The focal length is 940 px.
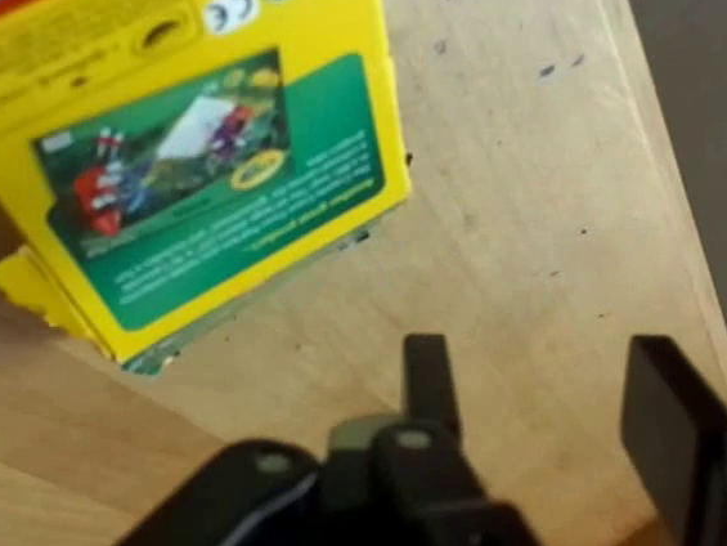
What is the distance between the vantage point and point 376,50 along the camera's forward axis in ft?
0.613

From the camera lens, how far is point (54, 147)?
0.168 m

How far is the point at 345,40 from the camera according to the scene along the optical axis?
0.594 feet

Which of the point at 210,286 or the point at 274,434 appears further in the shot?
the point at 274,434

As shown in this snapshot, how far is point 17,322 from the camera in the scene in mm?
247

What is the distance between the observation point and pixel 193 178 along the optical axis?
0.619 feet

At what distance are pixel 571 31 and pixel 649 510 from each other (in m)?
0.408

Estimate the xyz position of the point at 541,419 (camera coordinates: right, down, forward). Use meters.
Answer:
(0.082, 0.068, 0.436)

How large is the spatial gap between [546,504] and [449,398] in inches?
15.34

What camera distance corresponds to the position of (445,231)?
1.022 feet

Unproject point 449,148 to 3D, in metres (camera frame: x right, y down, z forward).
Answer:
(0.026, -0.037, 0.286)

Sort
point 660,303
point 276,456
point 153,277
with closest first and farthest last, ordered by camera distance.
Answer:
point 276,456 < point 153,277 < point 660,303

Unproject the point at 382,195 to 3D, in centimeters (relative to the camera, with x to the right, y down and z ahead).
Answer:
(0.4, -1.8, 21.9)

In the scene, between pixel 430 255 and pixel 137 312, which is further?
pixel 430 255

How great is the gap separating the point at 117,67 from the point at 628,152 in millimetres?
218

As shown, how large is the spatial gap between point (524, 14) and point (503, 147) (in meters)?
0.046

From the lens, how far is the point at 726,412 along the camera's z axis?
0.453 feet

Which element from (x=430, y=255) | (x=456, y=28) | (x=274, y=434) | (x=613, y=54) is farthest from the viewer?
(x=274, y=434)

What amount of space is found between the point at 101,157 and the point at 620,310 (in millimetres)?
284

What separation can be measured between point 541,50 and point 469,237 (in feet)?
0.228

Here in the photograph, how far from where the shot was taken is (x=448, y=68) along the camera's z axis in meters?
0.265

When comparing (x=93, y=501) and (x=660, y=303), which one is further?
(x=660, y=303)

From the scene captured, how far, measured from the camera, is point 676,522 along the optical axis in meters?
0.146
